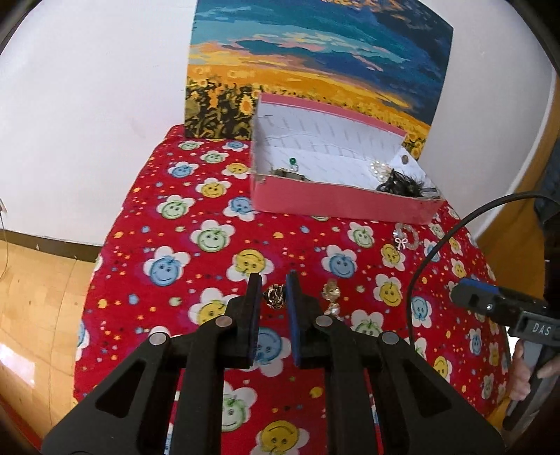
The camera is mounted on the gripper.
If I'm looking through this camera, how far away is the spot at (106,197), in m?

0.47 meters

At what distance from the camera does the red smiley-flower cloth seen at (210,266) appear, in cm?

18 centimeters

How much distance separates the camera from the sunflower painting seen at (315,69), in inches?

11 inches

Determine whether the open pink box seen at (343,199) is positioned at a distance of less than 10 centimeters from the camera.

No

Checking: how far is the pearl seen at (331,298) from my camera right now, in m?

0.18 meters

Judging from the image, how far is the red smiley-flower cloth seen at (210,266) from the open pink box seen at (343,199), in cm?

15 centimeters

